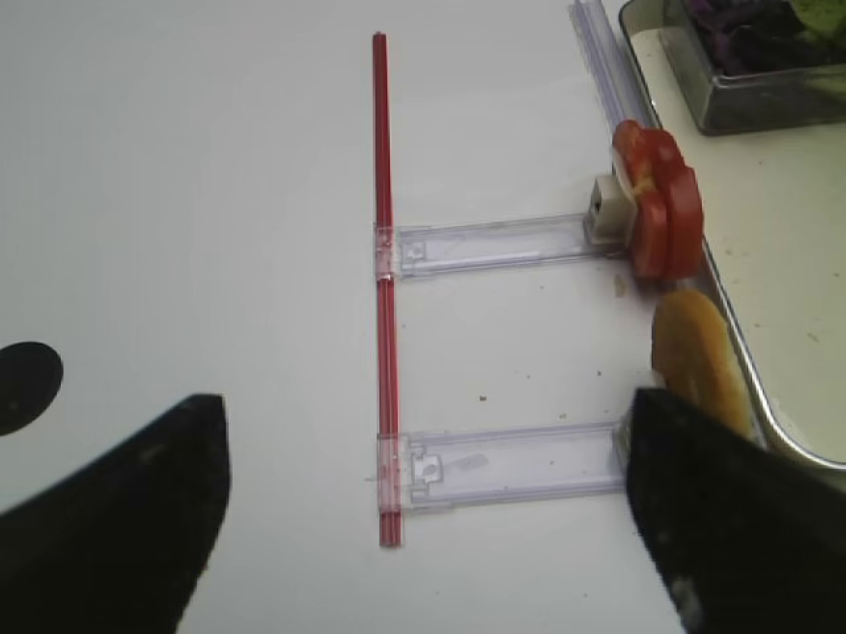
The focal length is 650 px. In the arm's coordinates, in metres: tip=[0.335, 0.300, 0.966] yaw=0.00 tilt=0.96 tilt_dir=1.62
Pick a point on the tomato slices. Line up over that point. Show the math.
Tomato slices: at (657, 198)
Spot straight below the gripper: (451, 598)
Gap right in the picture ≈ 0.108 m
Gap up in the picture ≈ 0.168 m
Picture right, in the arm's axes = (cos(yaw), sin(yaw)) = (cos(0.00), sin(0.00)) = (1.000, 0.000)
Picture up, in the arm's axes = (-sin(yaw), cos(yaw)) = (0.000, 1.000)
Move = gap right * picture right + gap up * picture up = 0.108 * (1.000, 0.000) + 0.168 * (0.000, 1.000) = (0.108, 0.168) m
New position = tip + move = (0.335, 0.300) + (0.108, 0.168) = (0.443, 0.468) m
Length of the move = sqrt(0.108^2 + 0.168^2) = 0.200 m
Lined up before the move (within 0.02 m)? 0.200 >= 0.02, so no
